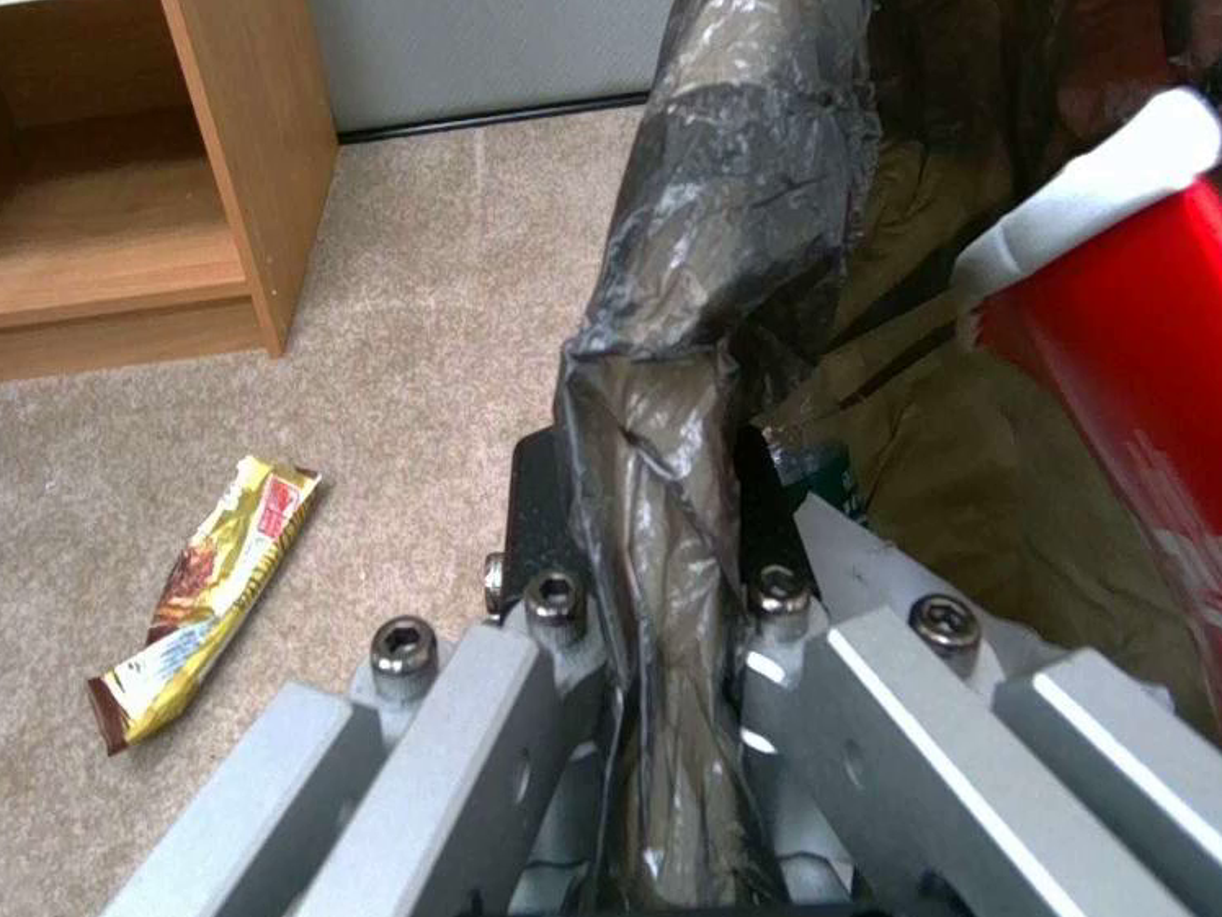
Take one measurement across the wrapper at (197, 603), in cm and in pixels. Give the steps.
True size ≈ 5.6 cm
Edges: (167, 582), (236, 630)
Size in pixels = √((236 - 167)² + (630 - 582)²) = 84 px
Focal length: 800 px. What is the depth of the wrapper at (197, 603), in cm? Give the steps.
Depth = focal length · true size / size in pixels = 800 · 5.6 / 84 = 53.3 cm
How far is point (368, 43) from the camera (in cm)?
79.8
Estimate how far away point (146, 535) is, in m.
0.56
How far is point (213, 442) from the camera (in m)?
0.61
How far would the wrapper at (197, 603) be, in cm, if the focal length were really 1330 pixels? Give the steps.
Depth = focal length · true size / size in pixels = 1330 · 5.6 / 84 = 88.7 cm
